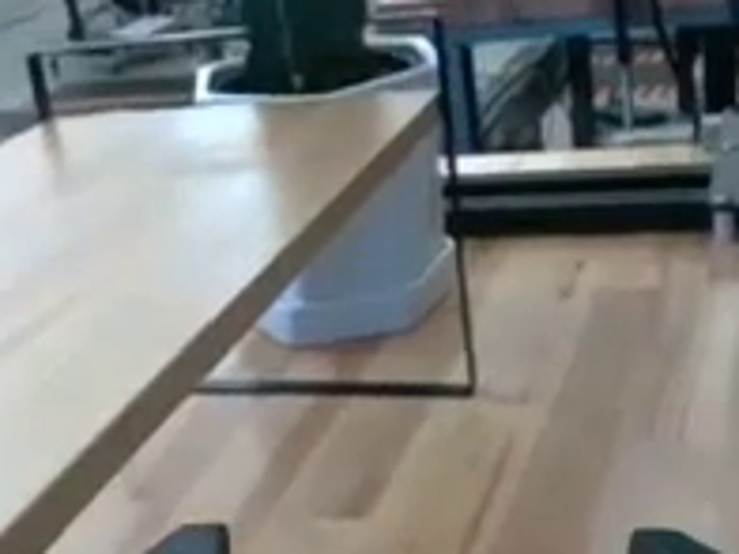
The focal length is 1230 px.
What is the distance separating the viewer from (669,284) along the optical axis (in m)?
0.673

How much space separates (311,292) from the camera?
65.0 centimetres

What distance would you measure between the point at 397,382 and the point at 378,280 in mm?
68

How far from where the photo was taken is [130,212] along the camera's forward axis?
0.424 m

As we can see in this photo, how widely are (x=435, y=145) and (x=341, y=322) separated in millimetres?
109

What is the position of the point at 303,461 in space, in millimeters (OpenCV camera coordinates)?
(-30, 83, 543)

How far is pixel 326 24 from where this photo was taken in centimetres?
62.5

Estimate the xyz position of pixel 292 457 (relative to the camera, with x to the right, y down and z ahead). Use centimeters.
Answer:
(-3.5, 8.2, 54.8)

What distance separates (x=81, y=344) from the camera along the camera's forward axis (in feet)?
1.041

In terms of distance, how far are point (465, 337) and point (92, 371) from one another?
0.323 m

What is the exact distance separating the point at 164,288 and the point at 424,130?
0.640ft

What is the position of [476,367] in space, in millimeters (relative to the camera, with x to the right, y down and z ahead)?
(53, 46, 607)

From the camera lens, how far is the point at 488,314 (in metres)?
0.668

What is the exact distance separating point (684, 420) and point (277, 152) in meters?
0.212

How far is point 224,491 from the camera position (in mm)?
527

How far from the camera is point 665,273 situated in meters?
0.690

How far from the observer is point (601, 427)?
1.760ft
